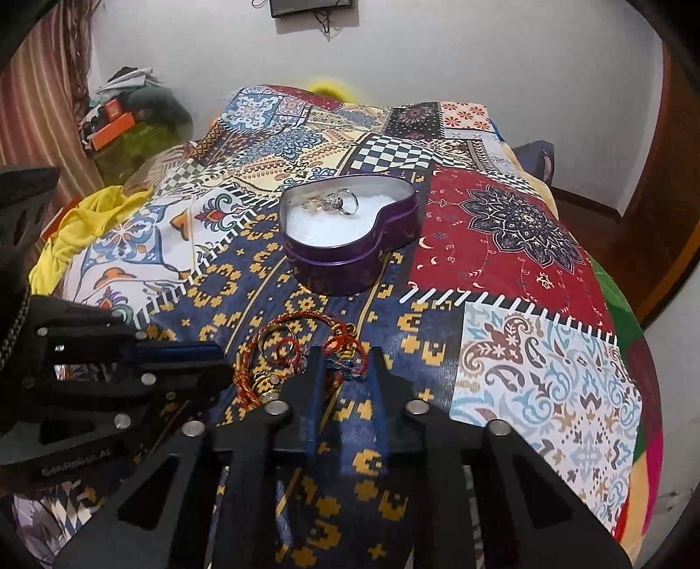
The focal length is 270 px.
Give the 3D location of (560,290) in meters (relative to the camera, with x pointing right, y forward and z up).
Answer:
(0.140, 0.131, -0.001)

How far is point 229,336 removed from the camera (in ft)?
0.483

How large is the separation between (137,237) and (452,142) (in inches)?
22.78

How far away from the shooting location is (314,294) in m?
0.162

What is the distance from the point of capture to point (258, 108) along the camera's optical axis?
0.517 m

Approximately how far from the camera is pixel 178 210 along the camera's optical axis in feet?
0.737

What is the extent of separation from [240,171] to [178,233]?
0.106 metres

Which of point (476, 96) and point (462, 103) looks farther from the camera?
point (476, 96)

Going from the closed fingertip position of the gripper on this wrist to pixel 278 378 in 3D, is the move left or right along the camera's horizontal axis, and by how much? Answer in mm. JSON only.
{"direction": "left", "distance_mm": 32}

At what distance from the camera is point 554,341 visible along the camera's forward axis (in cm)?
10.6

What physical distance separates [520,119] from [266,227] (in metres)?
1.489

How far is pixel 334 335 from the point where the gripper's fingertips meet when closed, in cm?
1.6

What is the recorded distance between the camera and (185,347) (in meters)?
0.118

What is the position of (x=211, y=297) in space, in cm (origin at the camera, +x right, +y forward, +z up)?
(-8.9, 17.0, -0.5)

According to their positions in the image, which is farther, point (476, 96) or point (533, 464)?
point (476, 96)

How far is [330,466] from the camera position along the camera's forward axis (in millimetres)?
92

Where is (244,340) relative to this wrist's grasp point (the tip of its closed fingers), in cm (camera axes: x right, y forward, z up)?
(-5.6, 1.5, 0.8)

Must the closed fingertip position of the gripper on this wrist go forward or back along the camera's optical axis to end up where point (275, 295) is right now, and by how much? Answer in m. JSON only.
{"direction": "forward", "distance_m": 0.037}

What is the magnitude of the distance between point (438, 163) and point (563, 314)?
225 mm

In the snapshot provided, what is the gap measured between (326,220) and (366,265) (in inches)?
2.04

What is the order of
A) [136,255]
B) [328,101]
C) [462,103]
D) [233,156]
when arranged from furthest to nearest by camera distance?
1. [328,101]
2. [462,103]
3. [233,156]
4. [136,255]

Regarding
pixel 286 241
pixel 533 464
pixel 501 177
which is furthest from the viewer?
pixel 501 177

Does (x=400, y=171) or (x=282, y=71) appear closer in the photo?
(x=400, y=171)

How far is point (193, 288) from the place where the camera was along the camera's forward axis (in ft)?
0.581

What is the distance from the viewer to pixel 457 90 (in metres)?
0.963

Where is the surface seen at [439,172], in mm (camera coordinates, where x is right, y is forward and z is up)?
(98, 242, 118)

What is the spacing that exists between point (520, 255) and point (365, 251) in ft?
0.359
